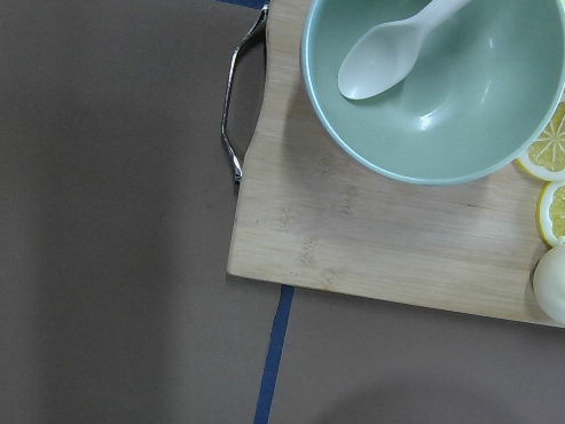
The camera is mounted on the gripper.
Find the distance between pixel x=350, y=244 and the camera. Answer: Roughly 0.350 metres.
Can you measure the wooden board at x=385, y=246 to the green bowl at x=463, y=96? Answer: ~0.107 metres
What distance separates pixel x=438, y=218 from the camera? Answer: Roughly 0.351 metres from the viewpoint.
Along the viewing direction, how far away is the wooden board at x=385, y=246? Answer: I'd say 0.352 metres.
Find the real distance, not the image one, between pixel x=213, y=362 and pixel x=275, y=150. Answer: roughly 0.150 metres
distance from camera to the green bowl at x=463, y=96? Answer: It's 0.316 metres away.
I'd like the distance from the camera to pixel x=213, y=362. Answer: About 0.362 metres from the camera.
